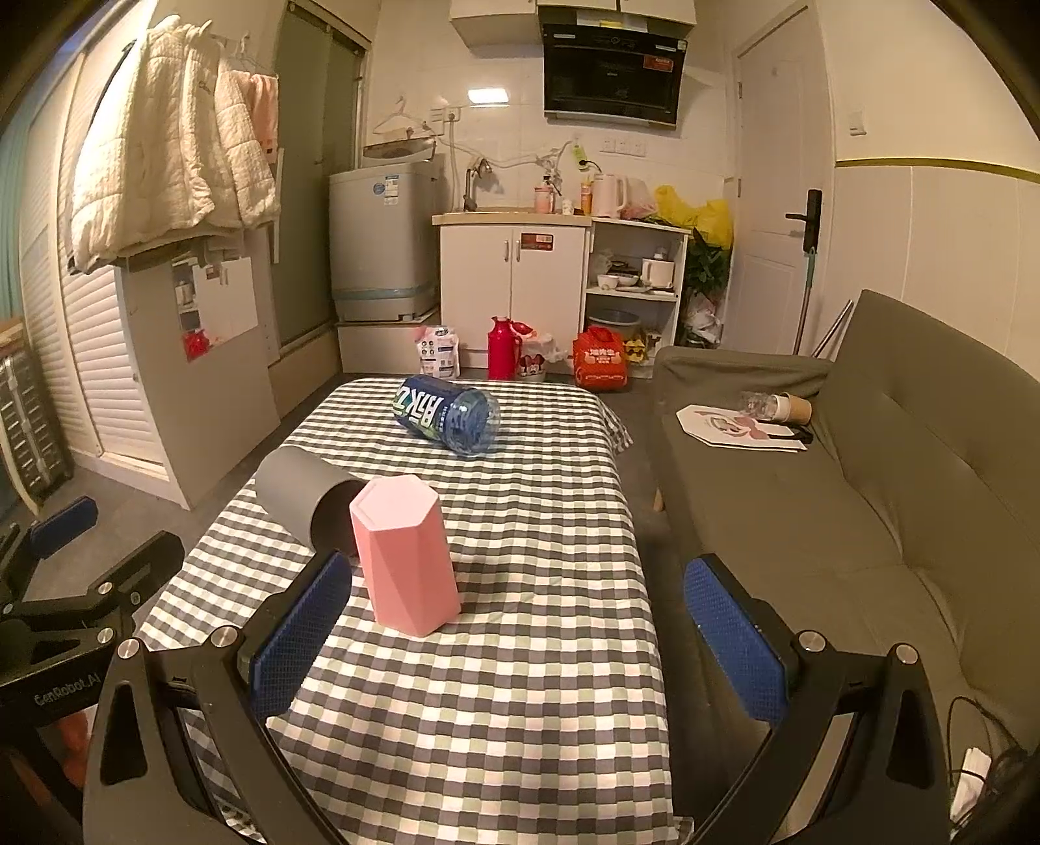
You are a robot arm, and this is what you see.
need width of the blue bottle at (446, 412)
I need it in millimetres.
about 63mm
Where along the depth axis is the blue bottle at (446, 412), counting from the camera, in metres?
about 0.408m
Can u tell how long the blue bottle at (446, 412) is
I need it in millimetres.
about 123mm
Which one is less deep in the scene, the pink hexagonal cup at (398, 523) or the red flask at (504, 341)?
the pink hexagonal cup
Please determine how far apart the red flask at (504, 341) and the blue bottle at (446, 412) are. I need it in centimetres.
about 125.8cm
